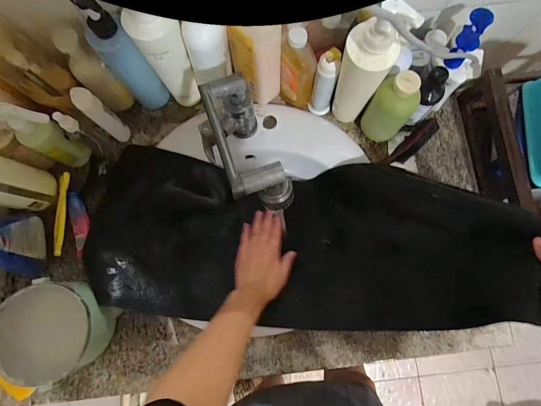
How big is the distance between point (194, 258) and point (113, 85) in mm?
350

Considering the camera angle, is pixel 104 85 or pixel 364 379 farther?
pixel 364 379

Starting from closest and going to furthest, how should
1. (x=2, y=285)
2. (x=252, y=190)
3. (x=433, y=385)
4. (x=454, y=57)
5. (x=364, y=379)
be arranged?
(x=252, y=190), (x=454, y=57), (x=2, y=285), (x=364, y=379), (x=433, y=385)

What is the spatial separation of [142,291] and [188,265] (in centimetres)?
9.1

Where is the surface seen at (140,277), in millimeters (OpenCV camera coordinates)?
(-230, 132, 567)

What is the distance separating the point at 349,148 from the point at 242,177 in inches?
12.20

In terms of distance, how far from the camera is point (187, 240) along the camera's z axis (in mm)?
622

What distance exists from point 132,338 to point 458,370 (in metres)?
1.26

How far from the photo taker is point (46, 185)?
58.8 centimetres

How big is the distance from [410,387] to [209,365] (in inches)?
46.21

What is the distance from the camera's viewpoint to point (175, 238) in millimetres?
611

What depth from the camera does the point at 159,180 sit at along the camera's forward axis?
24.18 inches

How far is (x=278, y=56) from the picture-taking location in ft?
1.72

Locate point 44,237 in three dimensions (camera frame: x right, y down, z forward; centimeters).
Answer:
(-40.4, 6.1, 57.7)

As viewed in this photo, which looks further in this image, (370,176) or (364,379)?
(364,379)

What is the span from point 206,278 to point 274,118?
344mm

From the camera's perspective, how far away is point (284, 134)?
631mm

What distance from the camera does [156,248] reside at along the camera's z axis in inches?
23.24

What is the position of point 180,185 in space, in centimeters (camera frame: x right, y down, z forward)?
(-18.0, -3.5, 63.6)

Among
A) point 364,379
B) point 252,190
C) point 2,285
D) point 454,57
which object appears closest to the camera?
point 252,190

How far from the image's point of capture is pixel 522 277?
371 mm

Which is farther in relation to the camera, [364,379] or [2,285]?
[364,379]

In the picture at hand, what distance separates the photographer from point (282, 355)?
55.3 cm
